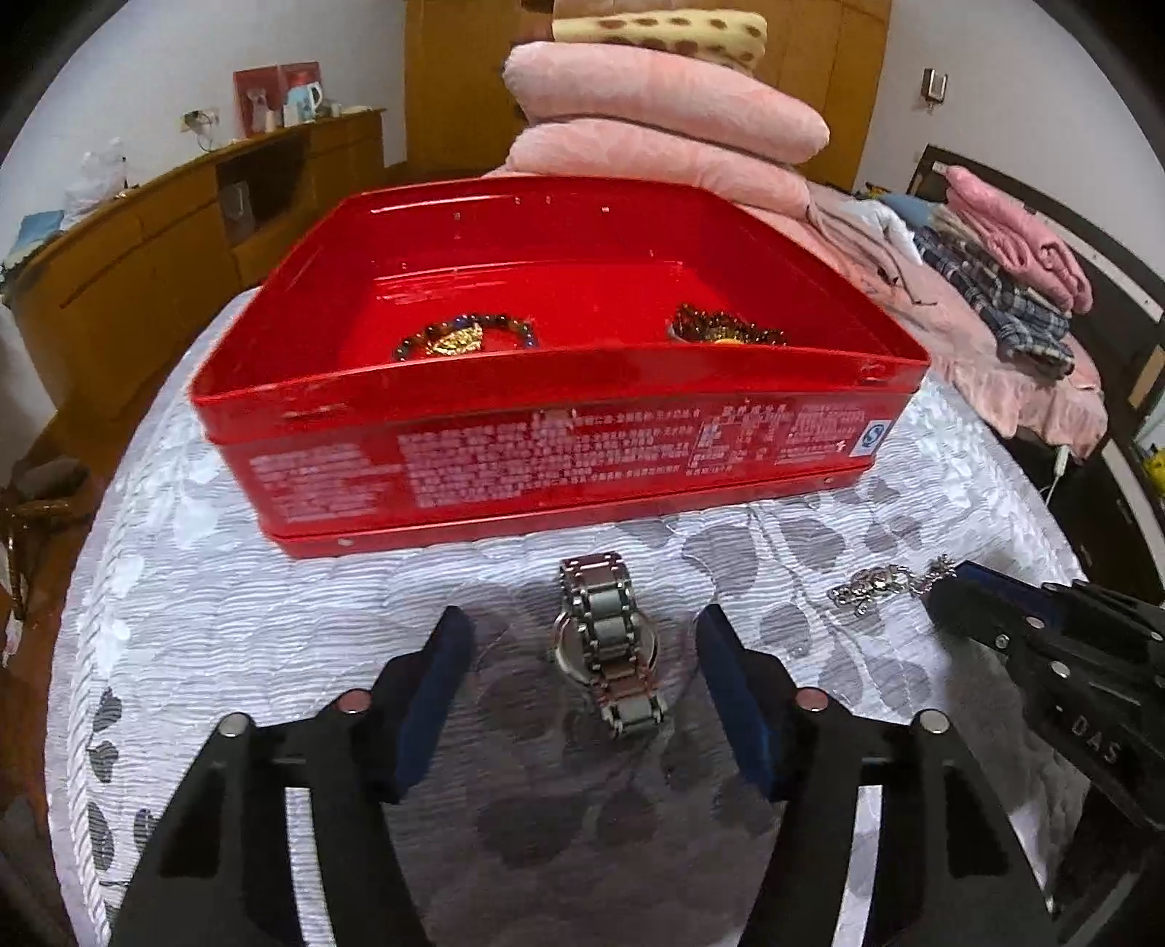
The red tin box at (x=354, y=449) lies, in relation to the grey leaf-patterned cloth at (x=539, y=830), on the left side of it in the image.
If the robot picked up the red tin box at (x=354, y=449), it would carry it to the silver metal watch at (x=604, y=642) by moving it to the right in the frame.
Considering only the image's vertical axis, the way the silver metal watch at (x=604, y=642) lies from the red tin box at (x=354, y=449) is down.
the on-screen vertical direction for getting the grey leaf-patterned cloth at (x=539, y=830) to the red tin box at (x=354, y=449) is up
